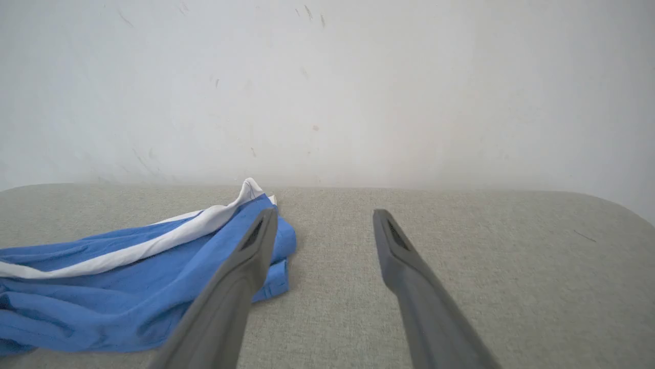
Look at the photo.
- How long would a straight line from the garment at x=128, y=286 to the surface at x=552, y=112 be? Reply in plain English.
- Going straight from the garment at x=128, y=286 to the surface at x=552, y=112 covers 54.7 centimetres.
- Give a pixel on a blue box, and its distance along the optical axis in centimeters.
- The camera can't see the blue box from here.
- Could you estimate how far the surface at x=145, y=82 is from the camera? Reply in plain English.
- The camera sees the surface at x=145, y=82 at a depth of 42.0 centimetres.
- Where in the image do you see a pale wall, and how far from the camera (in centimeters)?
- x=327, y=92, 38.1 centimetres
